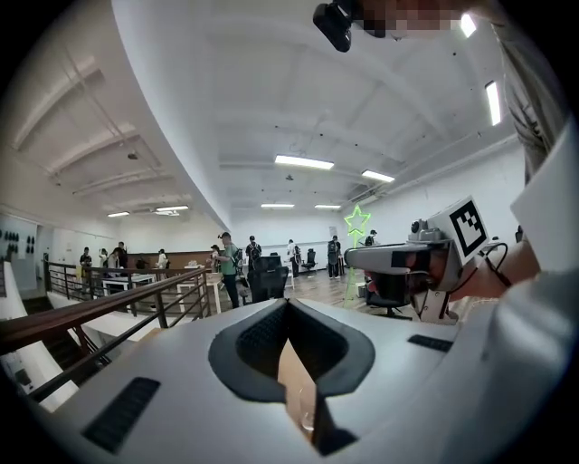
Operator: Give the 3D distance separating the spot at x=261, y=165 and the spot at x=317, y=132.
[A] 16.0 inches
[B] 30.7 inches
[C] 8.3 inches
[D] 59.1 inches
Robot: D
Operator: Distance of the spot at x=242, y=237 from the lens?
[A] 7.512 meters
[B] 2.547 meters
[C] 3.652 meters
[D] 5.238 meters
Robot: D
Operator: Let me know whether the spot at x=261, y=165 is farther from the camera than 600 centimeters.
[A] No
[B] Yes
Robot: A
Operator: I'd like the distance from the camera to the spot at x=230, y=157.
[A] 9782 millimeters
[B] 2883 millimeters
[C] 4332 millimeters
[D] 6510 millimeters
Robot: B
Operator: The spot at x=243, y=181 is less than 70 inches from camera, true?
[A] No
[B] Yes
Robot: A
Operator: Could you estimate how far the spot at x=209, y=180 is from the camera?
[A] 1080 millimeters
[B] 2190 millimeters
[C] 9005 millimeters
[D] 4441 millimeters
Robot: B
